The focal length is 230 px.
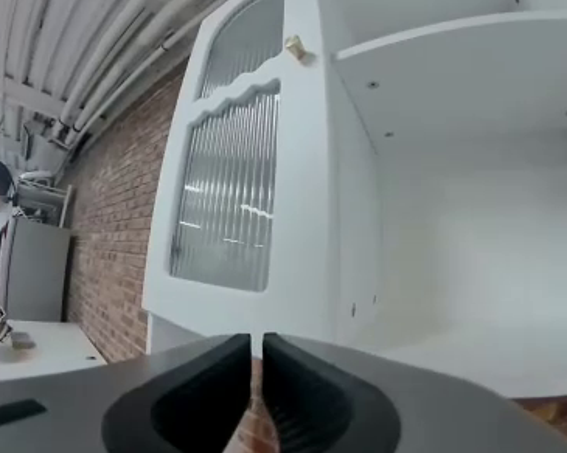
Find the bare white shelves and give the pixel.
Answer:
(499, 59)

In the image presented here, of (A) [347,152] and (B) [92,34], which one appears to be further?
(B) [92,34]

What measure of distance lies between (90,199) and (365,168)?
212.5 centimetres

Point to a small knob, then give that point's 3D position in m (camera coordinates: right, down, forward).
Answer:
(299, 48), at (0.022, -0.201, 0.229)

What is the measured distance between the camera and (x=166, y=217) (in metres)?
0.322

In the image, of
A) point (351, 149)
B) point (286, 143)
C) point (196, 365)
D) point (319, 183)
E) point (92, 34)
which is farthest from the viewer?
point (92, 34)

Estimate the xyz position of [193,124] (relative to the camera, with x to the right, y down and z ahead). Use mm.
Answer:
(-143, -166, 343)

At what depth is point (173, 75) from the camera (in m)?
1.205

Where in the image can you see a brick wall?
[118, 222]

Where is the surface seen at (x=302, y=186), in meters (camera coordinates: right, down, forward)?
(0.017, -0.035, 0.207)

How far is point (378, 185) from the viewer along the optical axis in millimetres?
412

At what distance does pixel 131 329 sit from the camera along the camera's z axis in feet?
2.949

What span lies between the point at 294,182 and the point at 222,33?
0.403m

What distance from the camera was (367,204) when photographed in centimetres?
31.2

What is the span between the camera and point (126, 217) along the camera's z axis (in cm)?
111.0

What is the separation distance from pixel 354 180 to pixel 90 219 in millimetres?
1990

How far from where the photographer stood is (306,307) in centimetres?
18.2

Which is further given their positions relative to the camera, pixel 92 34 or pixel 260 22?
pixel 92 34

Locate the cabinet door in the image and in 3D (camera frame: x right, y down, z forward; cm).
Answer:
[240, 176], at (-5.0, -5.9, 26.4)

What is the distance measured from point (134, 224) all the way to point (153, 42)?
3.470 feet

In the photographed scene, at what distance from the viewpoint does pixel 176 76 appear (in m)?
1.169
